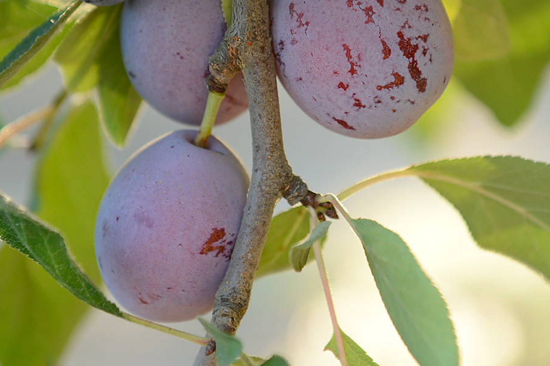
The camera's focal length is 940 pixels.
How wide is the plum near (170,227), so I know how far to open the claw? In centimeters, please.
3.4 centimeters

